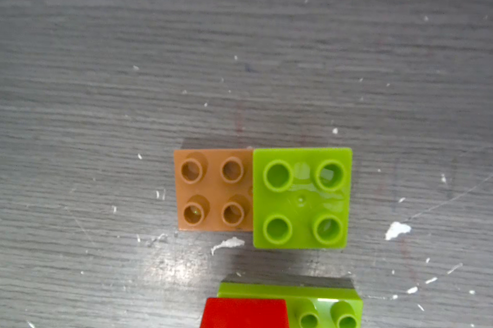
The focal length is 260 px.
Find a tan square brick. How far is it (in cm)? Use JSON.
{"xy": [212, 190], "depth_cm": 10.4}
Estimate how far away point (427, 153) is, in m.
0.107
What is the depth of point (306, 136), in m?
0.109
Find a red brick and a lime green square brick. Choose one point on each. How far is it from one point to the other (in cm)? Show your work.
Red brick: at (242, 318), depth ≈ 9.5 cm
Lime green square brick: at (302, 196), depth ≈ 8.4 cm
Difference across the image ≈ 4.5 cm
Depth difference = 9.5 - 8.4 = 1.1 cm
Total distance = √(difference across the image² + depth difference²) = √(4.5² + 1.1²) = 4.6 cm
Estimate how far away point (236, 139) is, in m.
0.110
